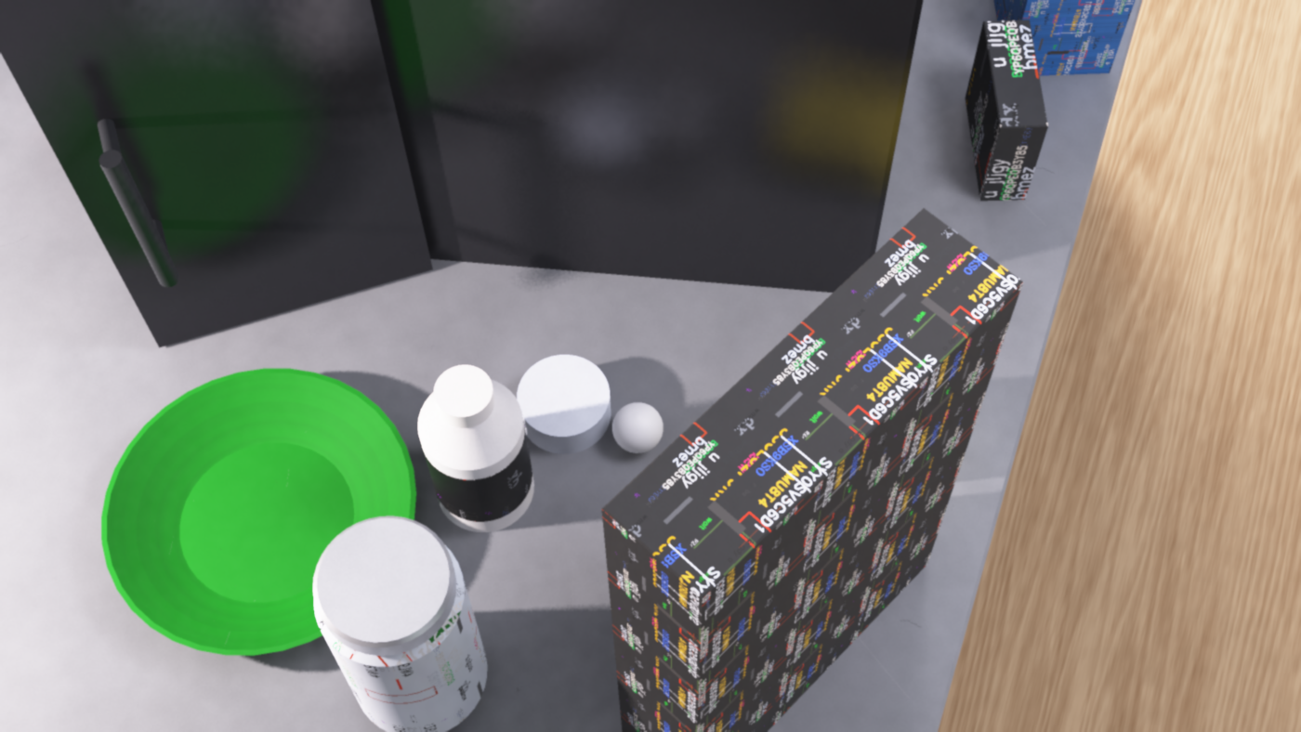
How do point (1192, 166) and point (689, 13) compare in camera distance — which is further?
point (1192, 166)

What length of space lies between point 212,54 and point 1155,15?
1564 mm

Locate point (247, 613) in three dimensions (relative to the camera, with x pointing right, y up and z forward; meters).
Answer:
(-0.220, -0.136, 0.935)

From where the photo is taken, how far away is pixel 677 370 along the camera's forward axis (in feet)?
3.324

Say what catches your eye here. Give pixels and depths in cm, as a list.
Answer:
- plate [247, 505]: 97.0 cm
- box [804, 490]: 64.4 cm

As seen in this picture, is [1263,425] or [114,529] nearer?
[114,529]

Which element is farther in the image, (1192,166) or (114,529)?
(1192,166)

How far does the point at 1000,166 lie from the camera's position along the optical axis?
40.78 inches

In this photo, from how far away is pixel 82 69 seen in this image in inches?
31.76

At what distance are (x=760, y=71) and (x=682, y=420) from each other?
0.229 metres

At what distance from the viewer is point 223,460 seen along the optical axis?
0.984 m

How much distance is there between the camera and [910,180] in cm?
107.7

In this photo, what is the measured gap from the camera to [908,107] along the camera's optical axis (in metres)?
1.105

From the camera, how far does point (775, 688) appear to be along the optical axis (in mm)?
846

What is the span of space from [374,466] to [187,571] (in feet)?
0.387

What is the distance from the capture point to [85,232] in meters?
1.066

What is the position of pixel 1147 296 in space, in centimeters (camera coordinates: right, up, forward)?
(55.9, 7.8, 192.1)

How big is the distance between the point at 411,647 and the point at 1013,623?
1.065 metres
